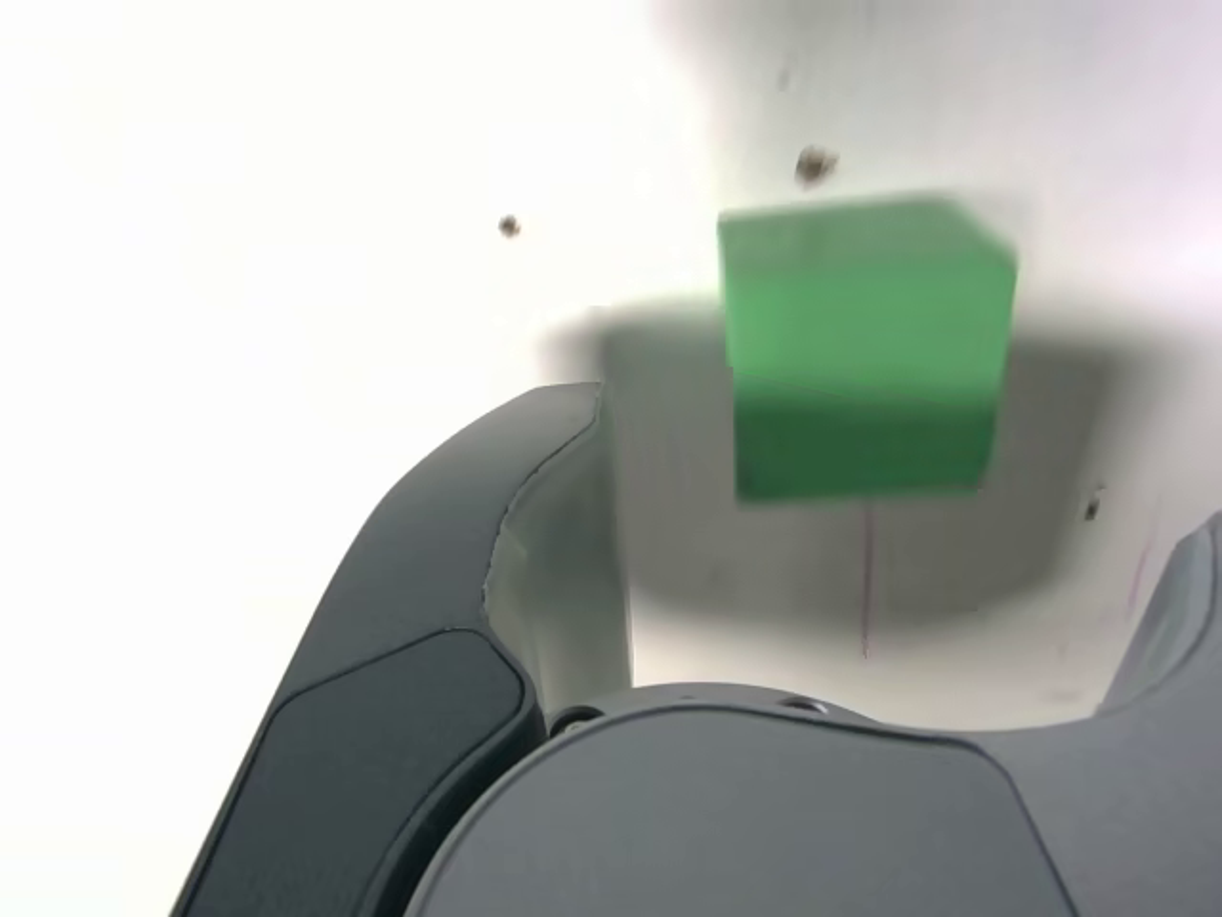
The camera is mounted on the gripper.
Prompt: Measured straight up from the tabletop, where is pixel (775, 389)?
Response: 3.9 cm

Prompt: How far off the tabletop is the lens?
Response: 14.4 cm

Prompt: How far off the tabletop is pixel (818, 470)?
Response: 4.0 cm

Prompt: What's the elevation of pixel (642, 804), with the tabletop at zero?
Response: 11.0 cm

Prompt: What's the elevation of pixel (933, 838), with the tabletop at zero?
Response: 11.2 cm

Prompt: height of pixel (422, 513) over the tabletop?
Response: 7.2 cm

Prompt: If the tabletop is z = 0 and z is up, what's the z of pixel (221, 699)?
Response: 0.0 cm

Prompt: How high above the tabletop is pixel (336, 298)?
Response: 0.0 cm

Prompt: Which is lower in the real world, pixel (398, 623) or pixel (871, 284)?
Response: pixel (871, 284)

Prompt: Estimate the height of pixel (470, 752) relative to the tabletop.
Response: 10.3 cm

